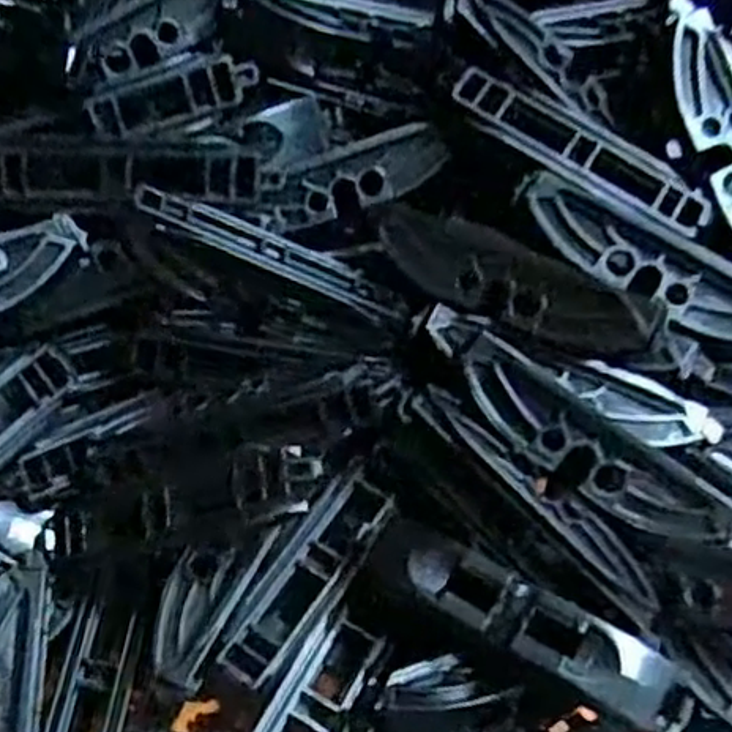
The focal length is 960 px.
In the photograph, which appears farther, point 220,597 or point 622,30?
point 622,30

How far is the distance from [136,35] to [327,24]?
0.179 ft

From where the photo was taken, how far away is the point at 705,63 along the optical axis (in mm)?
278

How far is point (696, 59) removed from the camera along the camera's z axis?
0.279 meters

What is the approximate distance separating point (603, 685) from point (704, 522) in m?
0.051

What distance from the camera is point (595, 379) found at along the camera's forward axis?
10.19 inches

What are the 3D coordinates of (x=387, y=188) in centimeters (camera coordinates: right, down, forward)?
(0.5, -5.0, 29.0)

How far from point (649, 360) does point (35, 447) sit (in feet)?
0.521

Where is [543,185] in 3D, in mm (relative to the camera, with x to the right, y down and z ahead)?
(45, -45, 264)

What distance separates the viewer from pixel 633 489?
9.37 inches

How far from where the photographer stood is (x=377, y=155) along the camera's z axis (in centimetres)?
28.9

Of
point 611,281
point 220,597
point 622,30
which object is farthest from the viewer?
point 622,30

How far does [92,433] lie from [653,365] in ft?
0.478

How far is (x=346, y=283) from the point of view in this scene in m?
0.261

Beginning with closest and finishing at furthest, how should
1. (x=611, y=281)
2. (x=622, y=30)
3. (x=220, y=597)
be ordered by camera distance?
(x=220, y=597)
(x=611, y=281)
(x=622, y=30)

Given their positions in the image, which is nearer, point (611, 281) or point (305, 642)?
point (305, 642)

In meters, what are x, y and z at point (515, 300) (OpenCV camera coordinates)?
(0.037, -0.016, 0.258)

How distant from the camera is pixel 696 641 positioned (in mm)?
243

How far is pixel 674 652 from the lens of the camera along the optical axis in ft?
0.788

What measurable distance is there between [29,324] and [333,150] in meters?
0.100

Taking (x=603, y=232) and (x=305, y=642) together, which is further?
(x=603, y=232)

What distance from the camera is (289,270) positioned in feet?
0.835

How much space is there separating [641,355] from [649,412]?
1.5 centimetres
